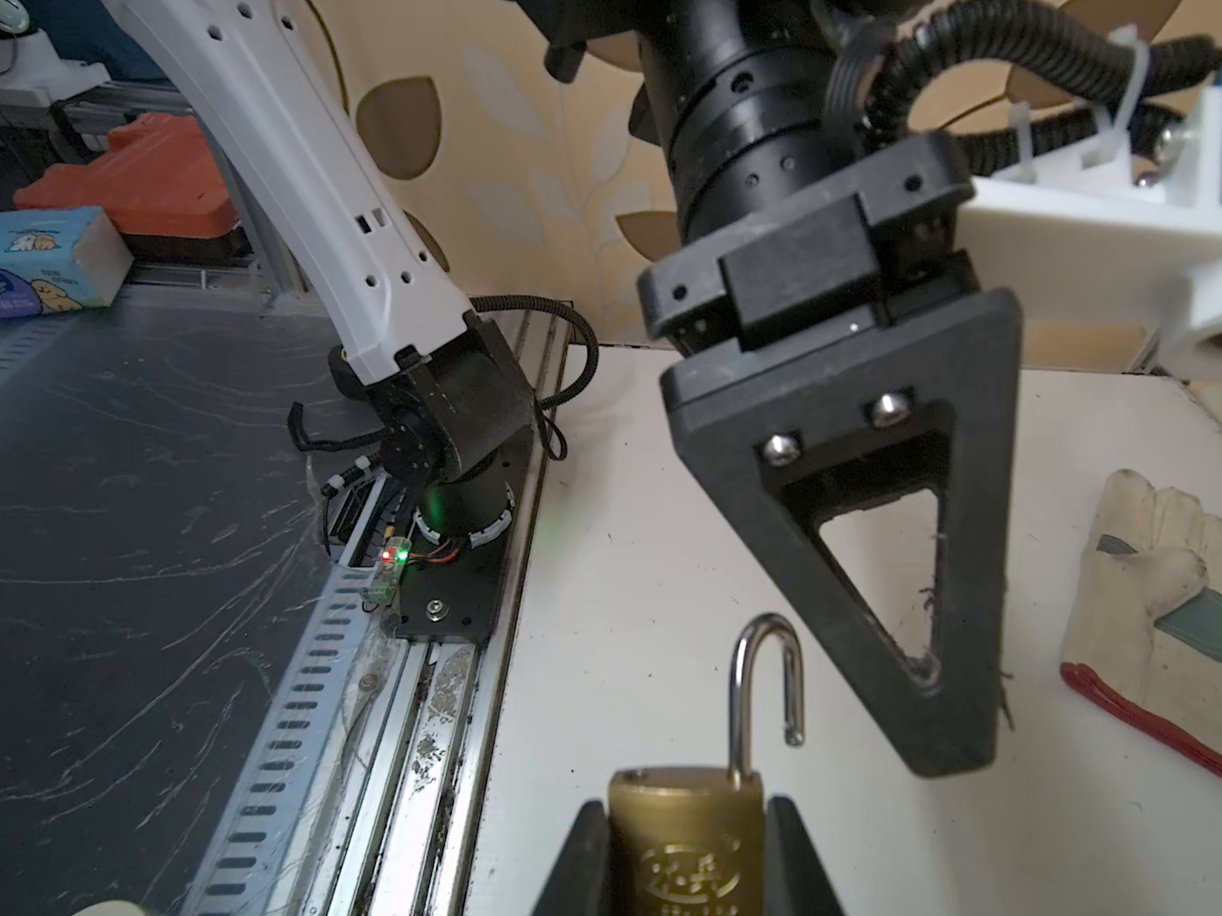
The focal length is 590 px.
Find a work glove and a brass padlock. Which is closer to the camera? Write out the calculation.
Work glove: at (1168, 652), depth ≈ 42.1 cm
Brass padlock: at (682, 813), depth ≈ 8.9 cm
Depths: 8.9 < 42.1
Answer: brass padlock
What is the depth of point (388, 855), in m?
0.307
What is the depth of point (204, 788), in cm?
31.7
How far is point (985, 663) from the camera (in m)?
0.108
